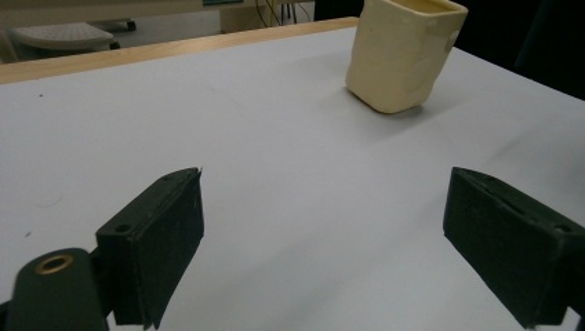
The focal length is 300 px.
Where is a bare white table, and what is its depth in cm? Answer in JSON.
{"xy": [276, 138], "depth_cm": 28.0}
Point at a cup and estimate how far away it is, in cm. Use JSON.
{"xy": [403, 58], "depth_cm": 28.0}
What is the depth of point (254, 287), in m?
0.176
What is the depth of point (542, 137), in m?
0.337
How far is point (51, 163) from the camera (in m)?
0.228
